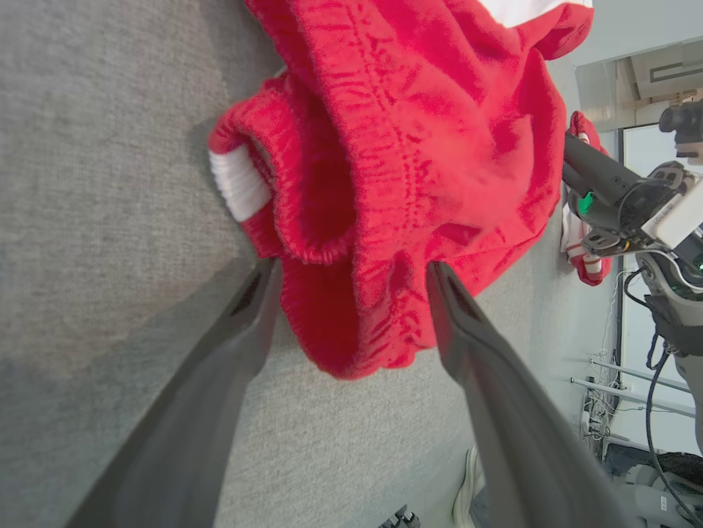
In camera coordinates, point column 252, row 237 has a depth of 4.2 inches.
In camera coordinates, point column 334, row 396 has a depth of 5.7 inches.
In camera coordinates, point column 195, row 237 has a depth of 3.7 inches.
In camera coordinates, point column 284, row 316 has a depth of 4.7 inches.
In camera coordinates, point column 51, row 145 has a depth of 2.7 inches.
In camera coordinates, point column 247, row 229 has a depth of 4.1 inches.
